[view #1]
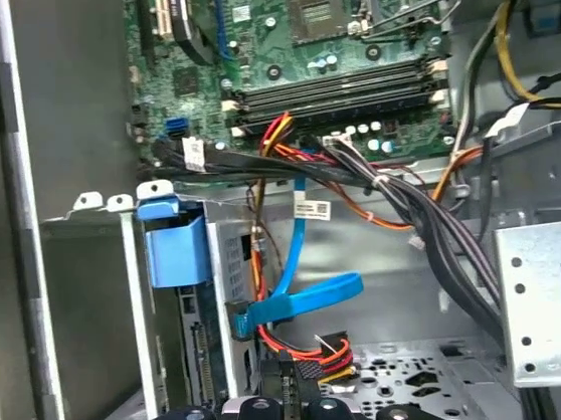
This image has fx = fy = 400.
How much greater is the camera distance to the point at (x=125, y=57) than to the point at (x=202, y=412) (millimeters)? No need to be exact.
221
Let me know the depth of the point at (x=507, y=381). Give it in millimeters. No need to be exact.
243
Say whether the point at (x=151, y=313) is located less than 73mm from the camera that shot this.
no
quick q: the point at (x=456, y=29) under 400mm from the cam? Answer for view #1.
yes
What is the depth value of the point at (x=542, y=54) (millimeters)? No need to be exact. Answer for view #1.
293
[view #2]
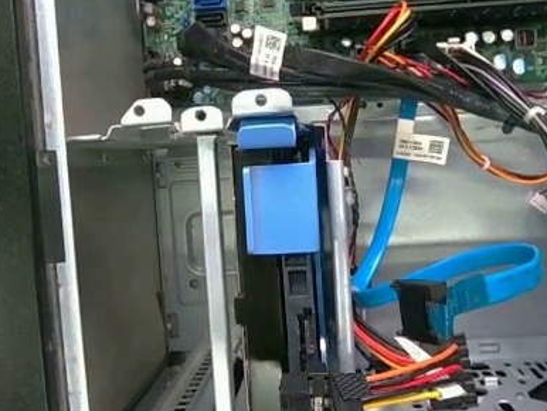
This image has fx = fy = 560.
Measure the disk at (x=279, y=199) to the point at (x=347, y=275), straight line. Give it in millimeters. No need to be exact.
34
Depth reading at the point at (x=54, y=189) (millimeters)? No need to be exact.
159
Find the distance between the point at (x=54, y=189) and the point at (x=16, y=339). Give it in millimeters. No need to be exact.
43
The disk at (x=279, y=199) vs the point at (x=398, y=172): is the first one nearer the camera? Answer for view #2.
yes
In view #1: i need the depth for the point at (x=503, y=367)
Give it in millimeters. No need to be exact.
263
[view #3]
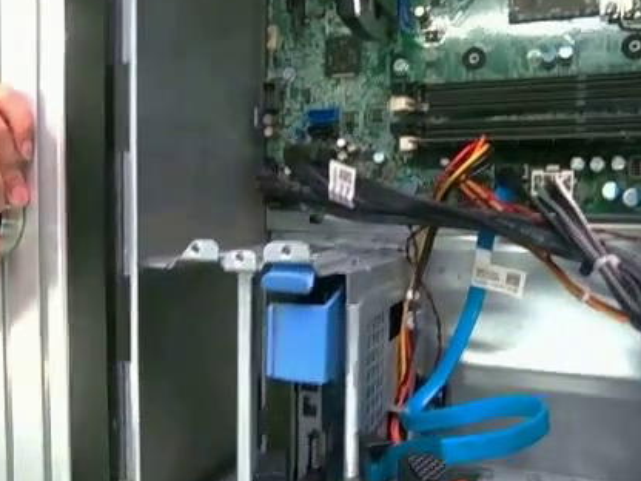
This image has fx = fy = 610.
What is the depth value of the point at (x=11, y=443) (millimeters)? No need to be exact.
479
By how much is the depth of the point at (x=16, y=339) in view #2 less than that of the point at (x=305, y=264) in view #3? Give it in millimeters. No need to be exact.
50
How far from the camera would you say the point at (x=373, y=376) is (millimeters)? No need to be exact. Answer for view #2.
169
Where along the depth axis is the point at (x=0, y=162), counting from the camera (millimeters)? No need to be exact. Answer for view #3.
422
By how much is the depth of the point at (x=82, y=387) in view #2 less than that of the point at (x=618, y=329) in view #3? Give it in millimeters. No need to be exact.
152
